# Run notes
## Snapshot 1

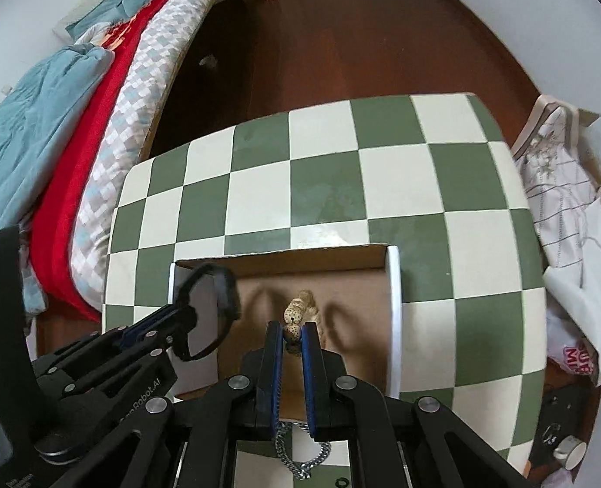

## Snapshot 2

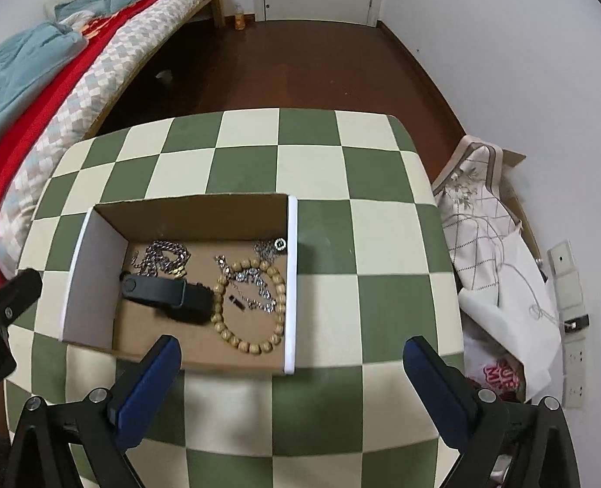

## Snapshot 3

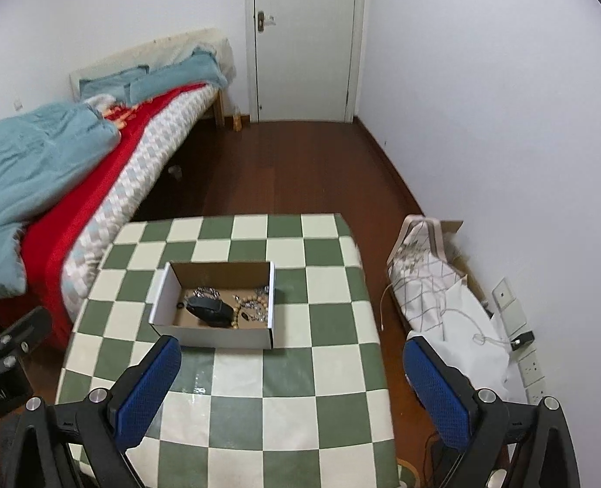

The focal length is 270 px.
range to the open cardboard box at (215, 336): 13.9in.
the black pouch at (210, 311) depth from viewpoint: 15.1in.
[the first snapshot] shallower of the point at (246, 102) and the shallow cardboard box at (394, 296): The shallow cardboard box at (394, 296).
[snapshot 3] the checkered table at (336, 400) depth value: 13.2in.
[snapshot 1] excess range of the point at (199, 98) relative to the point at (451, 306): 33.8in.
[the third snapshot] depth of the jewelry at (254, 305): 17.4in.
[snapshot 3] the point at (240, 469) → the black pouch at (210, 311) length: 9.5in.
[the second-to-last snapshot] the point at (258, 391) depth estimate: 7.6in.
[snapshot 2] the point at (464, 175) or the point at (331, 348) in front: The point at (331, 348).
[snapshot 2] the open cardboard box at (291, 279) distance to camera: 6.3in.
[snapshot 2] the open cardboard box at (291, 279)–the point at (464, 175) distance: 23.8in.
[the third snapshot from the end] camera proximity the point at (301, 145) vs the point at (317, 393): The point at (317, 393).
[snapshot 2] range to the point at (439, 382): 3.0in.
